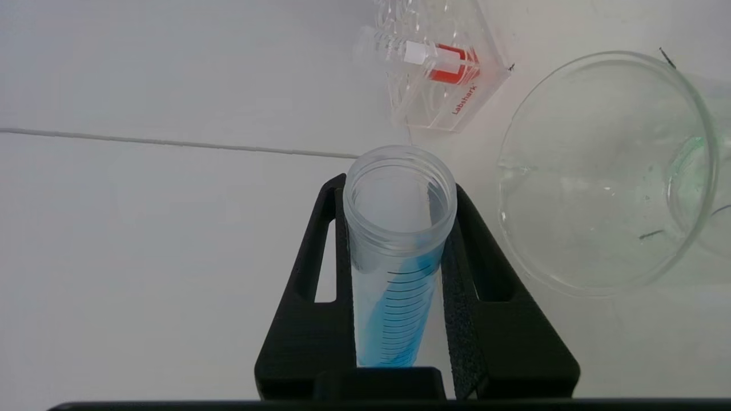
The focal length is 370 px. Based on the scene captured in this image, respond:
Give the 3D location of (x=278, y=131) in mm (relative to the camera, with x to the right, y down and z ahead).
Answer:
(-102, -88, 450)

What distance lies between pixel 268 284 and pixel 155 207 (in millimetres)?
142

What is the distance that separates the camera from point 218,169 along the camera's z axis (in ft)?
1.36

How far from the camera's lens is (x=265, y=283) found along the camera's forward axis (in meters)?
0.38

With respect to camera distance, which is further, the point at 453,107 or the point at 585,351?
the point at 453,107

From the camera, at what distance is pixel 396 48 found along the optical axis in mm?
295

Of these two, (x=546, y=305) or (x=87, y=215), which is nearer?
(x=546, y=305)

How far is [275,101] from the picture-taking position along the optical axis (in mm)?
465

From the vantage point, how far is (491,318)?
0.241 feet

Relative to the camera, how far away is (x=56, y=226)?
0.35 meters

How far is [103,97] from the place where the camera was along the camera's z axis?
406 mm

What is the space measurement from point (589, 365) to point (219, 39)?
0.53 meters

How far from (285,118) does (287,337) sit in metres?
0.42

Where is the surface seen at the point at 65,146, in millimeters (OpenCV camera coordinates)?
(-305, -57, 375)

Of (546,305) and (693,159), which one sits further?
(546,305)

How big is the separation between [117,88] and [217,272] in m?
0.24

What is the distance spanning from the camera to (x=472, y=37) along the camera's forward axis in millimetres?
327
